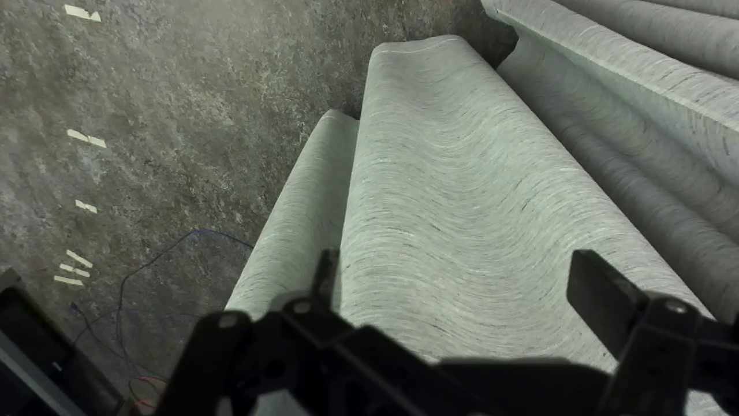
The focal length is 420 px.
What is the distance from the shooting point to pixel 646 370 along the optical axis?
0.276 feet

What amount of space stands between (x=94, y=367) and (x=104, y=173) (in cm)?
109.6

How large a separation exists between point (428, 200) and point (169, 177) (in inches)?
50.97

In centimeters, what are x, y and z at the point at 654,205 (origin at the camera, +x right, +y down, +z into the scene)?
(39.8, -0.5, 59.7)

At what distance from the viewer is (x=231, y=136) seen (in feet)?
4.635

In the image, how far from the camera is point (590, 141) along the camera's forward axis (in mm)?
725

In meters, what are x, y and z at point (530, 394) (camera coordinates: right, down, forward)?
(0.032, 0.038, 0.086)

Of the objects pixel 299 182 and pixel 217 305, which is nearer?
pixel 299 182

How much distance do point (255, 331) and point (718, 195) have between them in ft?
2.246

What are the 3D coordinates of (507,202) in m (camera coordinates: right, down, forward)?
(0.147, -0.008, 0.459)

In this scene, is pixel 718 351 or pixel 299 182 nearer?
pixel 718 351

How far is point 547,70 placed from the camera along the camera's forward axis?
939 mm

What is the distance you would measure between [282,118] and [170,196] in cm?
53.5

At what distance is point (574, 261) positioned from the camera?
0.515ft

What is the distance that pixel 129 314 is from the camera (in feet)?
6.070

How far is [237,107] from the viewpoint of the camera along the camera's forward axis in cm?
136.5

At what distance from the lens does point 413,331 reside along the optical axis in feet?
0.978

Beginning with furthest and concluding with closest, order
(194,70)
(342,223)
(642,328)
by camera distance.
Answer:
(194,70)
(342,223)
(642,328)

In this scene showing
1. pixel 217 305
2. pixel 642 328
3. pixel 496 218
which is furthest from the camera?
pixel 217 305

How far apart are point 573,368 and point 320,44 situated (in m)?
1.288

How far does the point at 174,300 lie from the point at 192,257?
0.850 feet

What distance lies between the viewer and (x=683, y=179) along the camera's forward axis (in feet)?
2.013

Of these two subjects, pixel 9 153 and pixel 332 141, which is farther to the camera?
pixel 9 153
